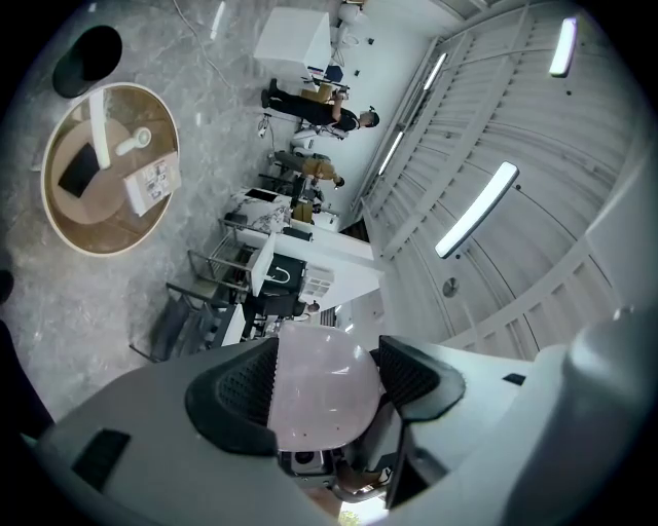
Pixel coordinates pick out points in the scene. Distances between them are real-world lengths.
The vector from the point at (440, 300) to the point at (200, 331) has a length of 2.63 meters.
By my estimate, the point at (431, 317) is 1.74 meters from the camera.
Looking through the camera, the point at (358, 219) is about 4.92 meters away.
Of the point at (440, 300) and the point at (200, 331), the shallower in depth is the point at (200, 331).
